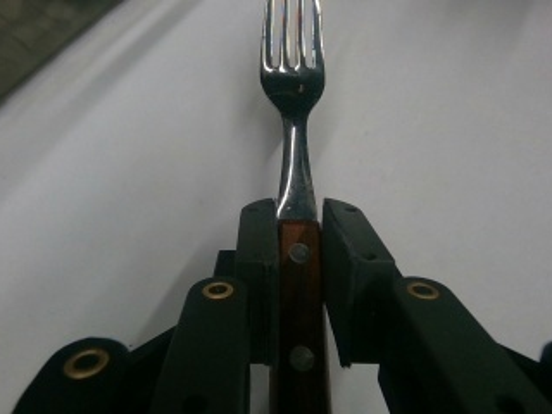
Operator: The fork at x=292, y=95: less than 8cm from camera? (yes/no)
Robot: No.
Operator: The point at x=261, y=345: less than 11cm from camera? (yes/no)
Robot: Yes.
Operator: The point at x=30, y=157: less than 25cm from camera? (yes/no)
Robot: Yes.
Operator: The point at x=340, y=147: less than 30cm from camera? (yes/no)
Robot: Yes.
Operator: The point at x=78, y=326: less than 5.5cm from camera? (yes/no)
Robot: No.
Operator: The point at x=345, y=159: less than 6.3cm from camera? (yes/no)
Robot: No.
